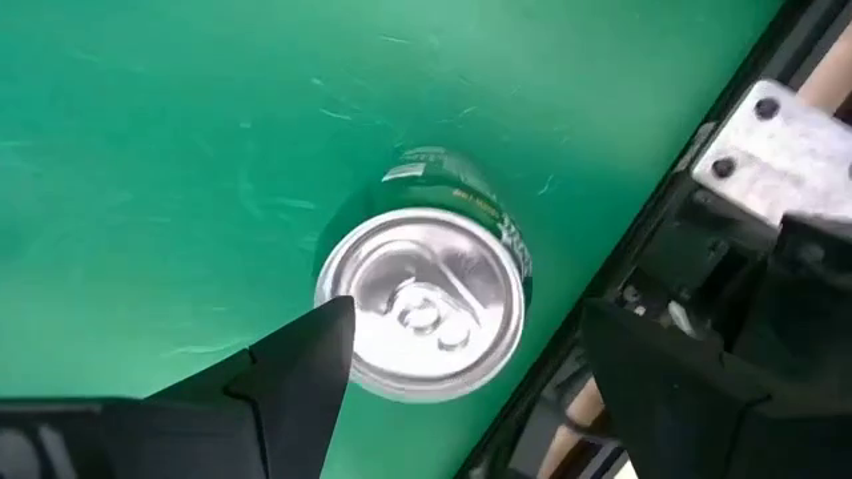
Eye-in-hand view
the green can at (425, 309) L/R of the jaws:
Left.
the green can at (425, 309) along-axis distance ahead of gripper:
6 mm.
